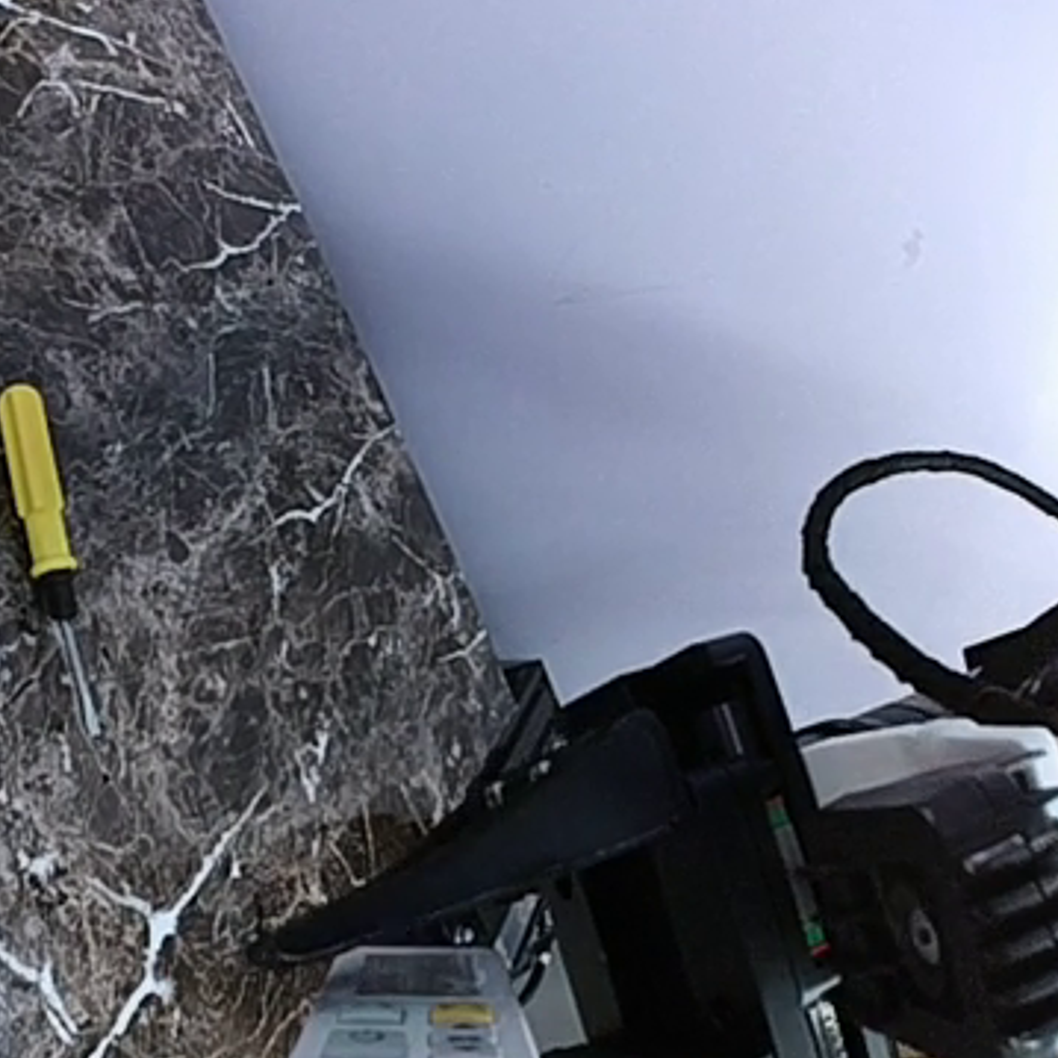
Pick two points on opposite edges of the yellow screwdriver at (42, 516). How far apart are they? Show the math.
Physical span ≈ 14.9 cm
Edges: (14, 384), (90, 738)
Apparent span = √((90 - 14)² + (738 - 384)²) = 362 px
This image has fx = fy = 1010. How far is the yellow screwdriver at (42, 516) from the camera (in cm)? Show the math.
Depth = focal length × physical span / apparent span = 1010 × 14.9 / 362 = 41.6 cm
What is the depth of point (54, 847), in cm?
36.8
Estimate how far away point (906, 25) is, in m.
0.537
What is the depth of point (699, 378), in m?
0.697
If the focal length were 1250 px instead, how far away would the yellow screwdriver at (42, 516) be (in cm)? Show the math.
Depth = focal length × physical span / apparent span = 1250 × 14.9 / 362 = 51.5 cm
